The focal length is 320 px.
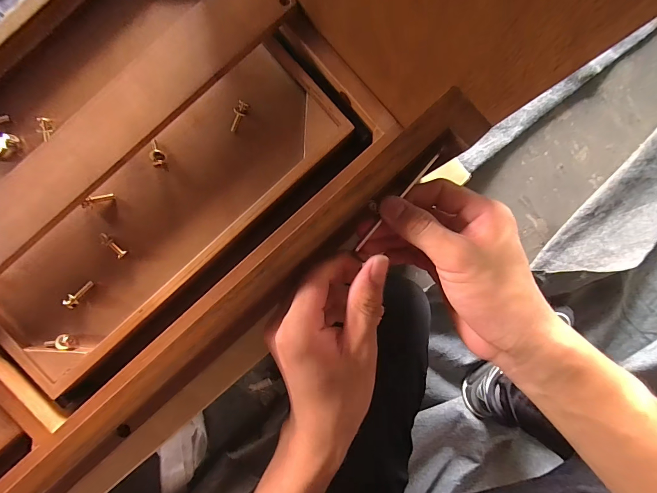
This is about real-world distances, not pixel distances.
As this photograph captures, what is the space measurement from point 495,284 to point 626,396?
0.099 meters

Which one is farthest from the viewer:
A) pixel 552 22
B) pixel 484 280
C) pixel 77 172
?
pixel 77 172

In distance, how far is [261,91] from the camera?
34.3 cm

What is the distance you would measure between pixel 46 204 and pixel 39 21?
7.81 inches

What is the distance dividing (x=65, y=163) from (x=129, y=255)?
0.345ft

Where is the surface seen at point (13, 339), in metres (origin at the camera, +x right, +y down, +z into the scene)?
(-0.333, 0.098, 0.343)

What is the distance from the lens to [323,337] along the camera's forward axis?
0.217 m

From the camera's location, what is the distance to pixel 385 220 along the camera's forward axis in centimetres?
24.8

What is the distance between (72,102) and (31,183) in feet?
0.332

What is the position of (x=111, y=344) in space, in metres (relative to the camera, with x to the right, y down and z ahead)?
(-0.221, 0.100, 0.330)

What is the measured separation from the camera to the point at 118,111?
0.993 ft

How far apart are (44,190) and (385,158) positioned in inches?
13.24

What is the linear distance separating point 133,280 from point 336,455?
0.891 ft

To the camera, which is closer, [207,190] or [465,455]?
[207,190]

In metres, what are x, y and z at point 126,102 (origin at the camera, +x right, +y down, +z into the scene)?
(-0.189, -0.134, 0.304)

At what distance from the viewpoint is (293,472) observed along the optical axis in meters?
0.232

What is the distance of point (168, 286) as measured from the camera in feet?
1.086

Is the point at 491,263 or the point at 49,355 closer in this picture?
the point at 491,263

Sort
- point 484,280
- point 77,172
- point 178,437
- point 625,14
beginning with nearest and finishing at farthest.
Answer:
point 625,14 → point 484,280 → point 77,172 → point 178,437

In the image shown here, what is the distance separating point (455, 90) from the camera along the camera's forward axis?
0.217 m

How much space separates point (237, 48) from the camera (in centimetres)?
32.2

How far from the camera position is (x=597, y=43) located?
0.429ft

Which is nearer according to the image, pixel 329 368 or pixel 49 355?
pixel 329 368
